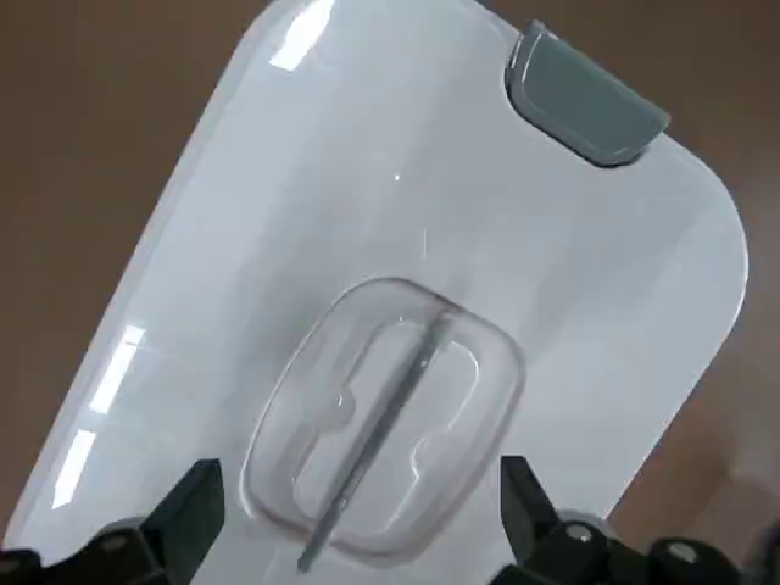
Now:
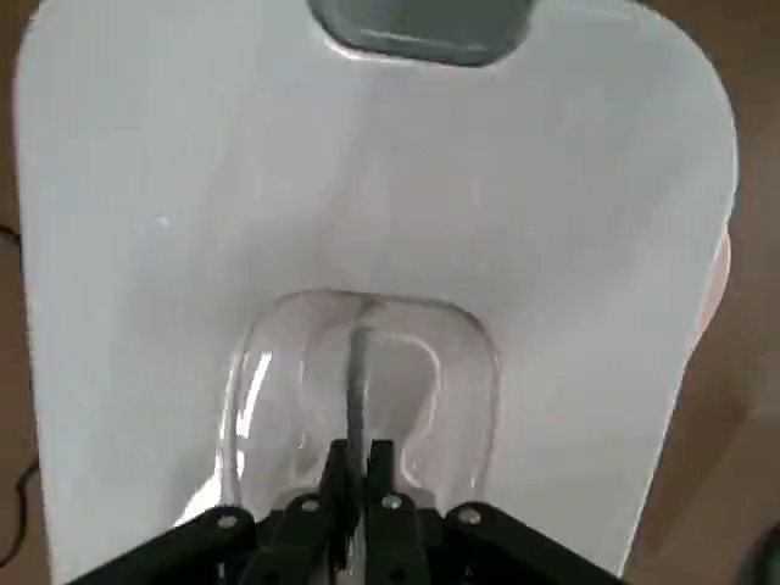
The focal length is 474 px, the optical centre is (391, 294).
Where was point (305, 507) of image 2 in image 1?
on the gripper
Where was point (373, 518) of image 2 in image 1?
on the gripper
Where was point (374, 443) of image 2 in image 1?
on the gripper
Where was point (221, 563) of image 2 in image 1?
on the gripper
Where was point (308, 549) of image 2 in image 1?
on the gripper
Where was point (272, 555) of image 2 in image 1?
on the gripper
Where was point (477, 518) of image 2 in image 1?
on the gripper
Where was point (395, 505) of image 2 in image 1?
on the gripper
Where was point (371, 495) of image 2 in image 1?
on the gripper
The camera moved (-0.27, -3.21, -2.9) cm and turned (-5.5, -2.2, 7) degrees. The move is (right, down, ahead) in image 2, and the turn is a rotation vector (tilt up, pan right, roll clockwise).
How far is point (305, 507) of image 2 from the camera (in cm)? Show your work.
Same point in image 1: it moves with the camera, so can't triangulate
Estimated depth: about 10.7 cm
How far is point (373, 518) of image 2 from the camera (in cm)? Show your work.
Same point in image 1: it moves with the camera, so can't triangulate
Estimated depth: about 10.4 cm
